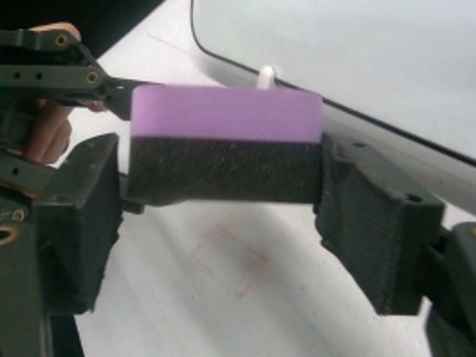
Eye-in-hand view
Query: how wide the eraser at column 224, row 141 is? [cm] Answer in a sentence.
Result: A gripper closing on the eraser at column 224, row 141 needs an opening of about 3 centimeters.
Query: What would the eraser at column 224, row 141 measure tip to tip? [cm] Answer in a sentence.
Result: Lengthwise, the eraser at column 224, row 141 comes in at around 5 centimeters.
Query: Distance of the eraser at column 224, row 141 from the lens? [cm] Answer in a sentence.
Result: The camera depth at the eraser at column 224, row 141 is 9 centimeters.
